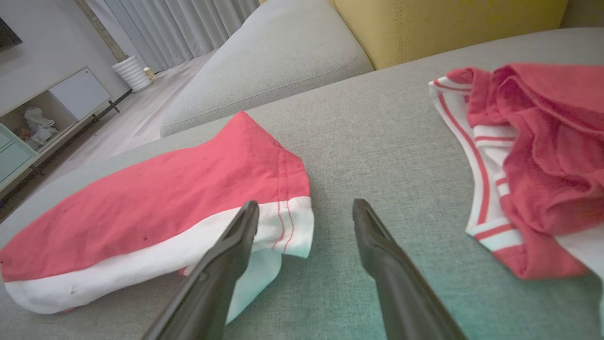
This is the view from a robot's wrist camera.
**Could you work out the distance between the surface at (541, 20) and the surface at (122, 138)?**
About 230 cm.

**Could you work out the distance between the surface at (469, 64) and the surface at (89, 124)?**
About 308 cm.

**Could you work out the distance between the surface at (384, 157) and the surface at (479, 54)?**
About 23 cm.

